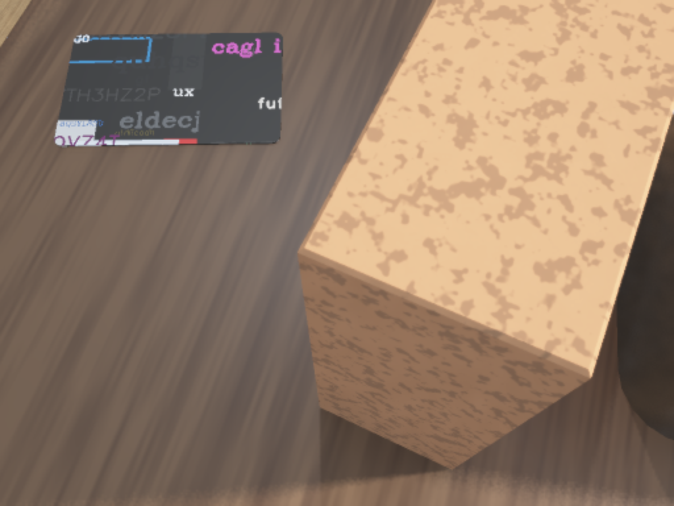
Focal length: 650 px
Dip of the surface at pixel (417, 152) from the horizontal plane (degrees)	0
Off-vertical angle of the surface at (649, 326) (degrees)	0
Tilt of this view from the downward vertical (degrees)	24
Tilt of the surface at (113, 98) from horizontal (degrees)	0
